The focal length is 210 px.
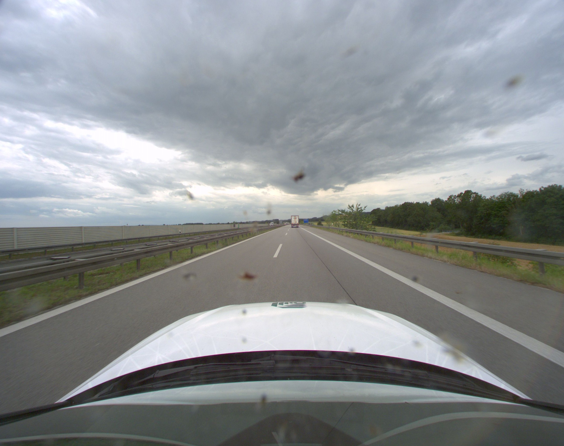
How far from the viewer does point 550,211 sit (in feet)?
192

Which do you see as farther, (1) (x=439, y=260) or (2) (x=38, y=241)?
(2) (x=38, y=241)

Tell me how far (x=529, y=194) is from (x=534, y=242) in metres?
15.1

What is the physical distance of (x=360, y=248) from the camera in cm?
1221

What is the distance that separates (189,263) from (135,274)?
2.00m

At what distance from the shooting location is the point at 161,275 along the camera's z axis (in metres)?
6.43

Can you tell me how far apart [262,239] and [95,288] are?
1593 cm

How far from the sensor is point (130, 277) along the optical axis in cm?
614

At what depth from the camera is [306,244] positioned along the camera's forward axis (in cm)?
1507

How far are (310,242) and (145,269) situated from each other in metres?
11.0

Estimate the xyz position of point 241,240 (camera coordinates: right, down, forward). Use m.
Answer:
(-4.18, 1.70, 19.79)

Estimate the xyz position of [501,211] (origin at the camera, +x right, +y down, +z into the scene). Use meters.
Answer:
(76.32, -3.55, 74.77)

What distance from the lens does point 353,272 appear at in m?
6.39

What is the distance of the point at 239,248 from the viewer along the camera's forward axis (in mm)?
13358

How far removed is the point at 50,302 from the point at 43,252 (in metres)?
18.8

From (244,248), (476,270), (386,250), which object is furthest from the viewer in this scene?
(244,248)

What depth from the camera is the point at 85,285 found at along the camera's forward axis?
5.41 meters

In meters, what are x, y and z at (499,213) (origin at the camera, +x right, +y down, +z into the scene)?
(75.40, -2.87, 74.71)

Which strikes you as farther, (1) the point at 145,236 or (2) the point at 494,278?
(1) the point at 145,236

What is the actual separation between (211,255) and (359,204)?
3130cm

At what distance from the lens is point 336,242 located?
16197 millimetres

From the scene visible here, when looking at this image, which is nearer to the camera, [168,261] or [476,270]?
[476,270]

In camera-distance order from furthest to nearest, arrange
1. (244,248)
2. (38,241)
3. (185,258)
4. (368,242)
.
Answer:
(38,241)
(368,242)
(244,248)
(185,258)
